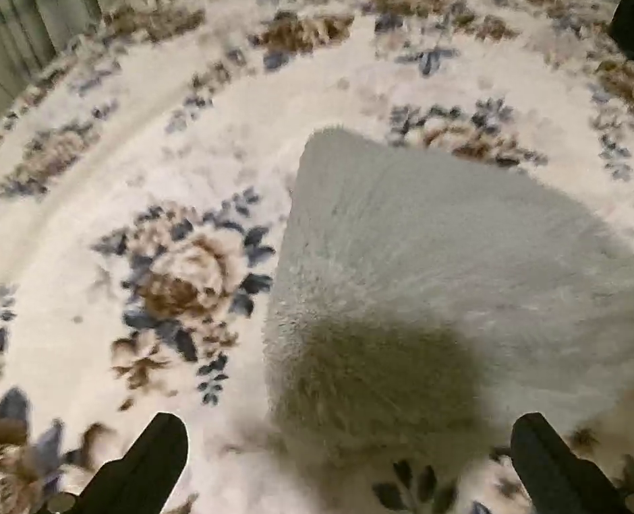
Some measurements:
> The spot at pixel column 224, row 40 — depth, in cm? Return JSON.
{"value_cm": 62.4}
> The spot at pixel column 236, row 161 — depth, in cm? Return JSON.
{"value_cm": 44.5}
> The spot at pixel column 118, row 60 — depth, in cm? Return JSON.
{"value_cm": 64.6}
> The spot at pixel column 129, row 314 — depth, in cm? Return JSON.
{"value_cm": 34.5}
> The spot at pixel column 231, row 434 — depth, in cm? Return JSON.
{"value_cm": 28.5}
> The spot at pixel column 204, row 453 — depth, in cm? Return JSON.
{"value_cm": 27.7}
